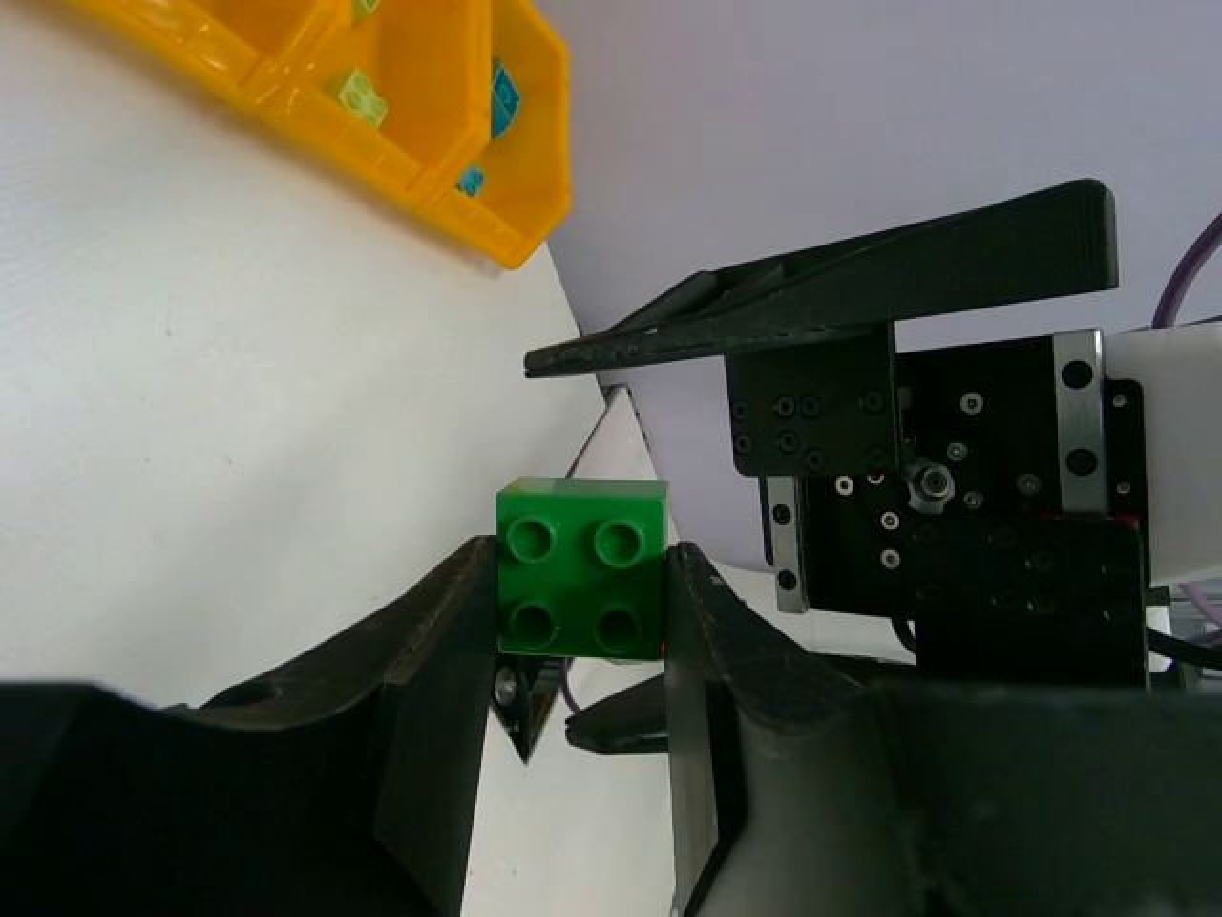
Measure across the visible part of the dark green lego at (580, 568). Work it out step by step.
Actual span ~ 3.3 cm
Opposite edges: (577, 656), (583, 481)
Span in pixels = sqrt((583 - 577)**2 + (656 - 481)**2) = 175 px
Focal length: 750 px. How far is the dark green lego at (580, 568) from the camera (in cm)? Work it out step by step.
Depth = focal length * actual span / span in pixels = 750 * 3.3 / 175 = 14.1 cm
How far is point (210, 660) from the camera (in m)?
0.362
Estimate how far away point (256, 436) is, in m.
0.395
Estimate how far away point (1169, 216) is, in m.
0.568
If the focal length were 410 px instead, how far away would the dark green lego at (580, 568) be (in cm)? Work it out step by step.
Depth = focal length * actual span / span in pixels = 410 * 3.3 / 175 = 7.7 cm
